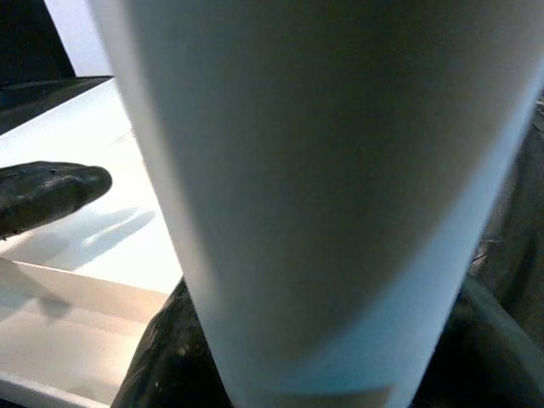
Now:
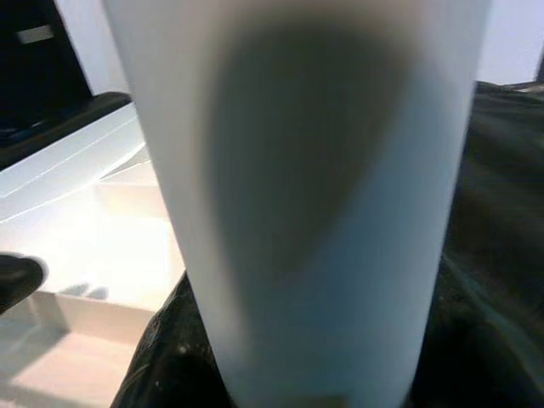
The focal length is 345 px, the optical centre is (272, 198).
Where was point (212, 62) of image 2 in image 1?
out of view
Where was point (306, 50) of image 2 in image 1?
out of view
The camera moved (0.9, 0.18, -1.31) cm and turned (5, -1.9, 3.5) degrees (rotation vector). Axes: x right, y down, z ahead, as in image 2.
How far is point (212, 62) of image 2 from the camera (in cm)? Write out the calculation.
In image 1: out of view, so can't triangulate
Depth ~ 4.4 cm
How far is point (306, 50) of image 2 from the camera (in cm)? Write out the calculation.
In image 1: out of view, so can't triangulate
Depth ~ 4.2 cm
